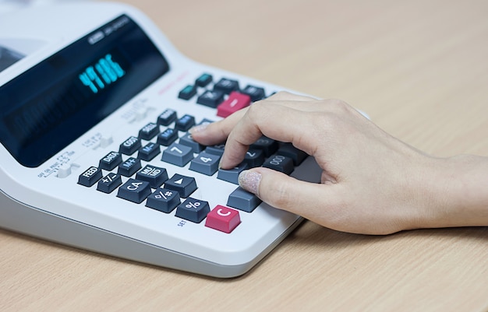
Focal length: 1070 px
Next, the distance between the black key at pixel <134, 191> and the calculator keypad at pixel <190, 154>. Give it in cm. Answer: I'd say 5.6 cm.
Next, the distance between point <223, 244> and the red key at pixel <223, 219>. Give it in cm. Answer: I'd say 1.5 cm.
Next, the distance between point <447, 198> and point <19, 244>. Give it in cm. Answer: I'd say 24.2 cm.
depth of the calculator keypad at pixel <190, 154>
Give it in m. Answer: About 0.632 m from the camera.
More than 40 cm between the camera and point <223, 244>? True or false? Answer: true
